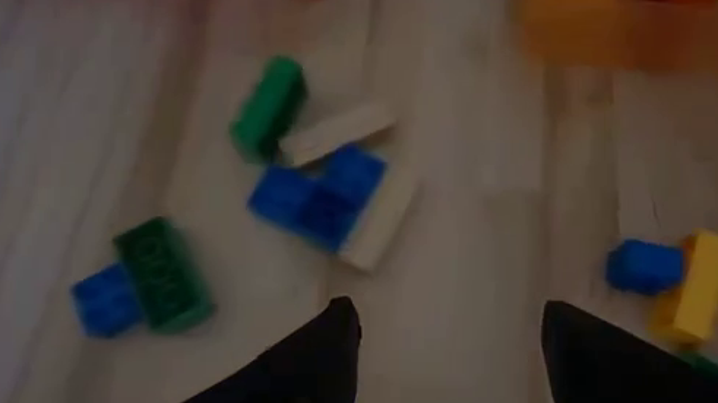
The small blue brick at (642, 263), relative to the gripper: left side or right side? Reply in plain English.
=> Right.
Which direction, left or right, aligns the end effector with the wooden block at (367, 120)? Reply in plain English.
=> Confirmed: left.
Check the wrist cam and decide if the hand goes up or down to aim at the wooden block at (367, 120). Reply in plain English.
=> Camera frame says up.
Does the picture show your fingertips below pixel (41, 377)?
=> Nope.
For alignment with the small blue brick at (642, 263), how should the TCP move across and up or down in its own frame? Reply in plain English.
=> Move the gripper 12.0 centimetres right and 4.8 centimetres down.
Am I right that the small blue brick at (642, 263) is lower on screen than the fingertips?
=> Nope.
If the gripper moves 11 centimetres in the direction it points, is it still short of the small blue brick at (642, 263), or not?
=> Yep
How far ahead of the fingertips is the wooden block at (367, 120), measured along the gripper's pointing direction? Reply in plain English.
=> Around 22.3 centimetres to go.
